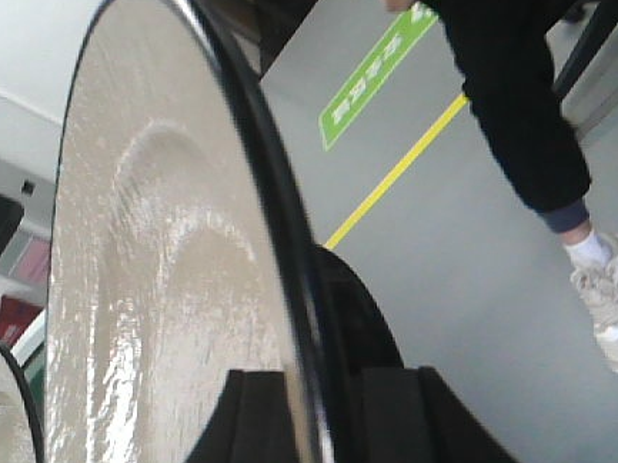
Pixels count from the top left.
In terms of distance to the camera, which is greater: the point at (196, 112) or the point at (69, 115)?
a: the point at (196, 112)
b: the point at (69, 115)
b
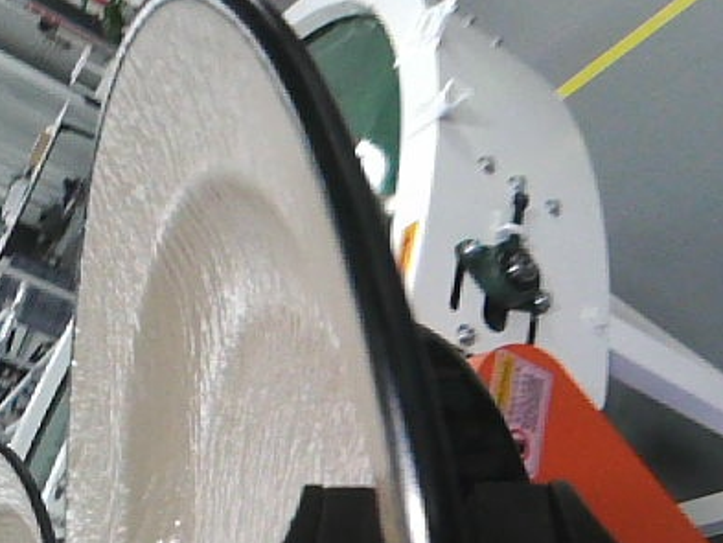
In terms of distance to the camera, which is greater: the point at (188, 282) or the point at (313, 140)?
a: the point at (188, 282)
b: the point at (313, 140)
a
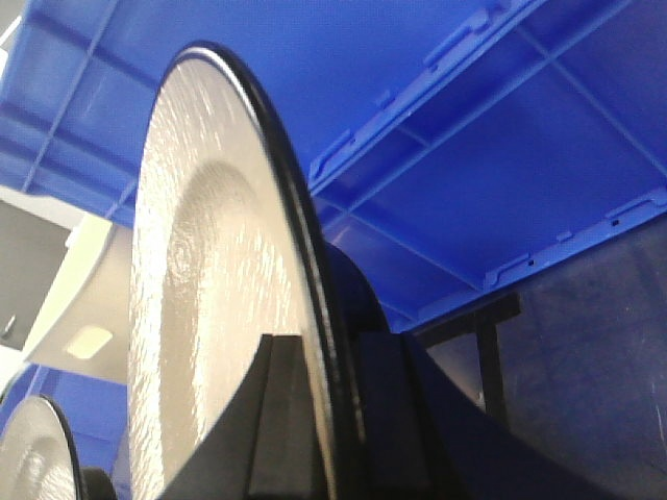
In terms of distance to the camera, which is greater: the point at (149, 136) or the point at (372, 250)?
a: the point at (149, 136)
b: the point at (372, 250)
b
